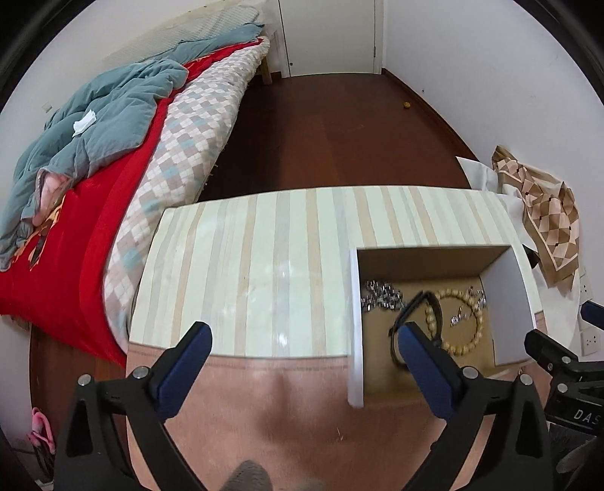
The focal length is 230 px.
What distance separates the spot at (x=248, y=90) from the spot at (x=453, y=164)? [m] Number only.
1.704
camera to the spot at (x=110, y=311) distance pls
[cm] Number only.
22.0
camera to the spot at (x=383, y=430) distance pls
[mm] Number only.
165
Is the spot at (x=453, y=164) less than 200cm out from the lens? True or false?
true
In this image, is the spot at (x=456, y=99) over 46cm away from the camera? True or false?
true
